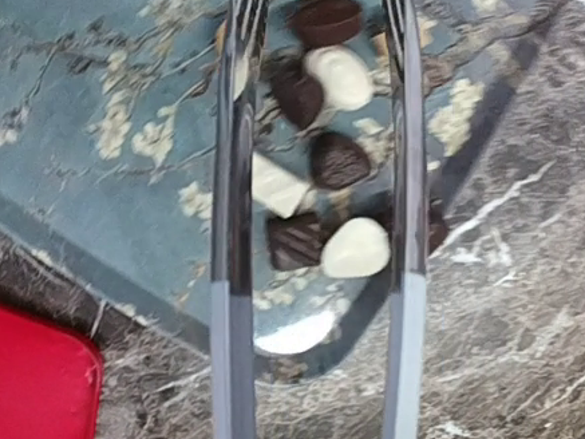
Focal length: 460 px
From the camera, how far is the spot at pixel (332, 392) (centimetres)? Approximately 26 cm
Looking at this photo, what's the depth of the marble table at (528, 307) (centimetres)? Approximately 27 cm
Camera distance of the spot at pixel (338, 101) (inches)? Approximately 9 in
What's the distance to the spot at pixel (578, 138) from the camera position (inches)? Approximately 10 in
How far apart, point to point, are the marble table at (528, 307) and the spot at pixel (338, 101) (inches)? Approximately 7 in
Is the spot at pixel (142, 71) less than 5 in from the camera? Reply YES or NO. NO
